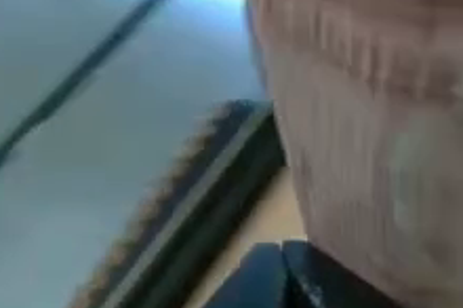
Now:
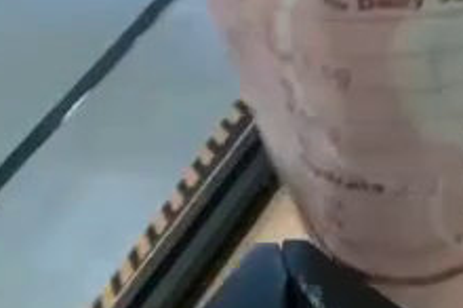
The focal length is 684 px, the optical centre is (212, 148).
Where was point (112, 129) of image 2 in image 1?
[67, 159]
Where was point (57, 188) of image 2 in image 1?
[11, 218]
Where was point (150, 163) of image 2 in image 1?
[105, 193]
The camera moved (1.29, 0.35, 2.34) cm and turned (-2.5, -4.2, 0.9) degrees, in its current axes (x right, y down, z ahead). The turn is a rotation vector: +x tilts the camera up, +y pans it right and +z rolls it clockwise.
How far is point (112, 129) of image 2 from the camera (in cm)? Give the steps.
In image 1: (67, 159)
Lens distortion: small
With the camera's turn undone = (67, 159) rotated by (2.5, 4.2, -0.9) degrees = (119, 131)
Disparity in x = 119 - 112 = 7 px, too small to triangulate
Depth ≈ 167.0 cm
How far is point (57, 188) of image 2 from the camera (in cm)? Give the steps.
In image 1: (11, 218)
Lens distortion: small
With the camera's turn undone = (11, 218) rotated by (2.5, 4.2, -0.9) degrees = (66, 190)
Disparity in x = 66 - 57 = 9 px, too small to triangulate
Depth ≈ 159.7 cm
